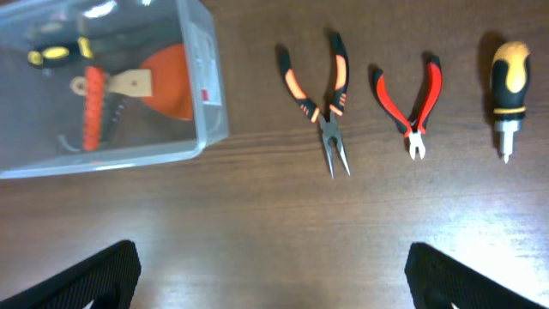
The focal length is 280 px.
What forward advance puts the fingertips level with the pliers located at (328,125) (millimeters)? approx. 240 mm
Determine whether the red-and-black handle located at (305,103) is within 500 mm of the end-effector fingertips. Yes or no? yes
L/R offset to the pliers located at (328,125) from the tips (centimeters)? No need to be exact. 7 cm right
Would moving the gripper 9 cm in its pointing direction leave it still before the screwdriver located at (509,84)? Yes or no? yes
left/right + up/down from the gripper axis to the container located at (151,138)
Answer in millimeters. 174 mm left / 73 mm down
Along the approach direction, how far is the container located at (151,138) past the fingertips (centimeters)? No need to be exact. approx. 30 cm
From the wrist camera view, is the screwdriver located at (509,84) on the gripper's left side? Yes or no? no
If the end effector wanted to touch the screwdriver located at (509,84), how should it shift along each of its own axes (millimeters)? 229 mm right / 21 mm up / 201 mm forward
